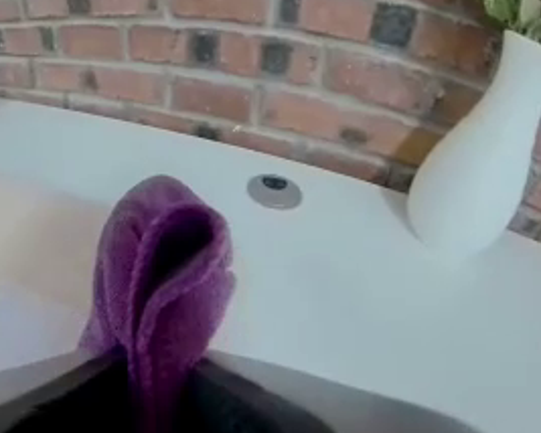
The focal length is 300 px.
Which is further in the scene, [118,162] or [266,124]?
[266,124]

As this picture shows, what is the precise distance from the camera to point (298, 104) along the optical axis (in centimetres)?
36.4

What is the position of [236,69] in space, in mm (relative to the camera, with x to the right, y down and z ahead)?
(-32, -174, 344)

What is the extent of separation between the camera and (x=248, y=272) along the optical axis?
0.259 metres

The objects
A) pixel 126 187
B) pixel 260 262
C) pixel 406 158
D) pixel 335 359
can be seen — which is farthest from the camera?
pixel 406 158

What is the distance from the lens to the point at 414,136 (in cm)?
36.9

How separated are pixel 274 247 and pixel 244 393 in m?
0.206

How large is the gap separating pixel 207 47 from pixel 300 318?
0.305m

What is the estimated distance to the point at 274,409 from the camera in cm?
7.3

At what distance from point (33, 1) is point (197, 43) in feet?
0.877

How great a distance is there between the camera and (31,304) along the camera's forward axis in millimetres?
180

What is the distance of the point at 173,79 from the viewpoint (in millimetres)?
358

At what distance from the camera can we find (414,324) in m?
0.262

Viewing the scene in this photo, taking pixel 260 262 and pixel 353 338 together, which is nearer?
pixel 353 338

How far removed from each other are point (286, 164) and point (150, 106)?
0.204 m

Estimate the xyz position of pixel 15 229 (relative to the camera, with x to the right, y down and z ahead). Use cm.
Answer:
(-23.5, 1.7, 21.8)

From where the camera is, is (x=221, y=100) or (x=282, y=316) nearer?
(x=282, y=316)

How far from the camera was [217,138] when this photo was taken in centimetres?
40.8

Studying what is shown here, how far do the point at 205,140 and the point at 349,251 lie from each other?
225 mm

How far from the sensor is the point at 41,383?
0.063 meters

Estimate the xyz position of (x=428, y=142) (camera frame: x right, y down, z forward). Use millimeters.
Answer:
(192, -83, 372)

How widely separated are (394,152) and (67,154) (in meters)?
0.407

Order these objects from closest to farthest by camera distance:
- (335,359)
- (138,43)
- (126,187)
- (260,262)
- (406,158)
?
(335,359)
(260,262)
(126,187)
(138,43)
(406,158)
